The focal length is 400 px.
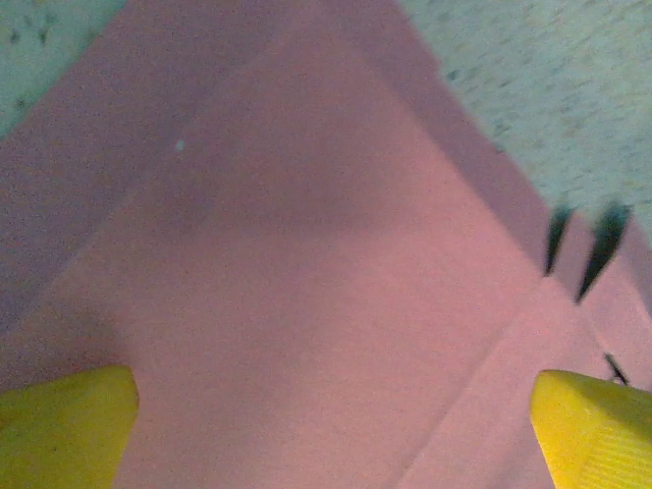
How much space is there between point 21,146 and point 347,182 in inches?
3.25

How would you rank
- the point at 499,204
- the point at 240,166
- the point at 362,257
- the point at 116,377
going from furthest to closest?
the point at 499,204
the point at 362,257
the point at 240,166
the point at 116,377

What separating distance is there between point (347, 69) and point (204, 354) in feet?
0.304

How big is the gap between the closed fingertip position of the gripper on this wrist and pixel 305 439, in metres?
0.055

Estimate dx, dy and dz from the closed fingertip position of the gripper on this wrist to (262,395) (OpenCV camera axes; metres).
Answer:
(-0.021, 0.014, 0.032)

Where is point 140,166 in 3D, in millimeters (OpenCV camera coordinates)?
(-46, -19, 98)

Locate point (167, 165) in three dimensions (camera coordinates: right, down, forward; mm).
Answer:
(-40, -20, 100)

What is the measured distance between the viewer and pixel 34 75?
0.086 metres

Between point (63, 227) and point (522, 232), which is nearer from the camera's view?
point (63, 227)

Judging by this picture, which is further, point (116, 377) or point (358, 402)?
point (358, 402)

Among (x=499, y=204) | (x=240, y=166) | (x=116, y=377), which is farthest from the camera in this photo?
(x=499, y=204)

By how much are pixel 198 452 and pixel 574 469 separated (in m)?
0.100

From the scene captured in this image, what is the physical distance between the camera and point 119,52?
0.091m

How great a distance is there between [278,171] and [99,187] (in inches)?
1.79

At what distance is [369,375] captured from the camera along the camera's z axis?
14.2 centimetres

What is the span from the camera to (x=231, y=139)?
4.16 inches

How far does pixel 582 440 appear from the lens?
75 millimetres

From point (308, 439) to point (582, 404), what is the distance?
0.090 metres

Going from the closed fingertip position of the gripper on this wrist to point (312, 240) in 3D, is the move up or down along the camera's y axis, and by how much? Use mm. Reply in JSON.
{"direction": "up", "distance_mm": 35}

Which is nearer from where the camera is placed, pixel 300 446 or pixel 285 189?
pixel 285 189

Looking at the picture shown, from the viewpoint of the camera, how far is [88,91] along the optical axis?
3.55 inches

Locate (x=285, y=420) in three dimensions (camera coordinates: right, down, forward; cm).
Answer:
(-1.3, 5.8, 13.1)

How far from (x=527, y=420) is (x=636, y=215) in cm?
11.4

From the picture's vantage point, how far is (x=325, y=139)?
0.384 ft

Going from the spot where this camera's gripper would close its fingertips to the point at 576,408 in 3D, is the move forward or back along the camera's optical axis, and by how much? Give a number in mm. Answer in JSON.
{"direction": "back", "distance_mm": 17}

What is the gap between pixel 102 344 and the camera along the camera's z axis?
10.2 cm

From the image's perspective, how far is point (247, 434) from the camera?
12.6 cm
